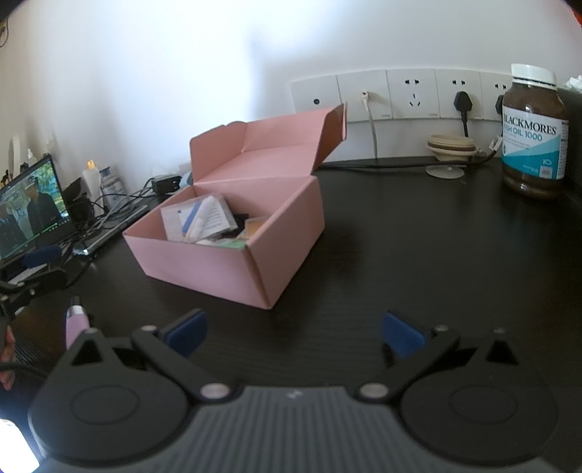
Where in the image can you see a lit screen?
(28, 207)

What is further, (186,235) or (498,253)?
(186,235)

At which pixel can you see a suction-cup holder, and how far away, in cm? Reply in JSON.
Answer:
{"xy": [449, 151], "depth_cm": 33.8}

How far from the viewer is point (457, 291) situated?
0.17m

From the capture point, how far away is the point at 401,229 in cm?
24.7

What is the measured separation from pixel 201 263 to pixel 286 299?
70mm

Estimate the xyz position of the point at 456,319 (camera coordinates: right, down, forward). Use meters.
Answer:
(0.106, 0.047, 0.148)

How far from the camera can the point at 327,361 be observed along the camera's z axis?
0.15m

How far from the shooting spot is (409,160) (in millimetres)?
400

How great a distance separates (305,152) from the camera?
30.6 centimetres

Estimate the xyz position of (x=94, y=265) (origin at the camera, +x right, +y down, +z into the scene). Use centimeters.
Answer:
(-31.2, 2.8, 33.8)

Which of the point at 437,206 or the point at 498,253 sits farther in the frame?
the point at 437,206

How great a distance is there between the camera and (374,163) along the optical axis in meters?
0.41

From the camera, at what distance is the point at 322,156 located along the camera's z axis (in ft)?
0.83

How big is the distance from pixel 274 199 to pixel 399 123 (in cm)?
28.7

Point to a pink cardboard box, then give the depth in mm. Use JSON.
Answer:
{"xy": [218, 265], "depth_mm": 186}

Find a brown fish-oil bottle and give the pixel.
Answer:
(533,132)

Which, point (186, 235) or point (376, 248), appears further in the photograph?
point (186, 235)

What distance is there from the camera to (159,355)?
68 millimetres

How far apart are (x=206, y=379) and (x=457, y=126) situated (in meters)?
0.49

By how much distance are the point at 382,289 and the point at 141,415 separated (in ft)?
0.58
